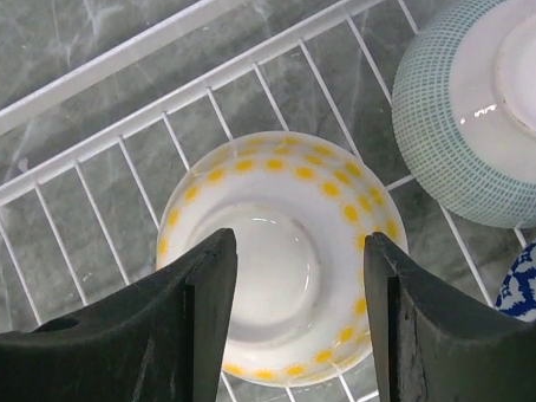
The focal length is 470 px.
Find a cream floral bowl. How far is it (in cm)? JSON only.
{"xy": [301, 205], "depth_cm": 16.9}
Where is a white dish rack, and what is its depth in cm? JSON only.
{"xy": [322, 21], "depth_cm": 22.5}
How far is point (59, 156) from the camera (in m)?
0.23
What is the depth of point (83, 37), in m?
0.29
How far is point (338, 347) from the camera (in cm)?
17.4
